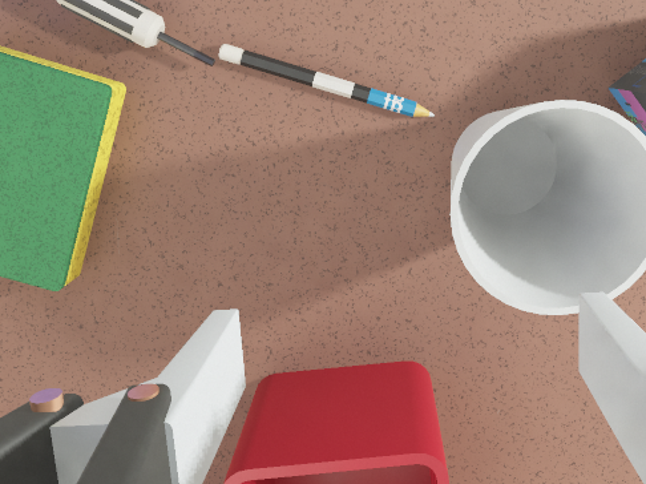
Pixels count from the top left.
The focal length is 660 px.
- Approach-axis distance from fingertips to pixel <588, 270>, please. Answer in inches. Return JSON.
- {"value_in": 5.5}
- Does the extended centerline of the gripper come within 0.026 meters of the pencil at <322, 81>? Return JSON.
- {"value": false}
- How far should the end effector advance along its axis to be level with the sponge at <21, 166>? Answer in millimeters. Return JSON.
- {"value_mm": 192}
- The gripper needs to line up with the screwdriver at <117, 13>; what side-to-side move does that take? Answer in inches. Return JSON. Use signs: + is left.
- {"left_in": 5.5}
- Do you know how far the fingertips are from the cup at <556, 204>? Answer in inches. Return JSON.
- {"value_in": 8.8}
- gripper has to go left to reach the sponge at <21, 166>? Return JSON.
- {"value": true}
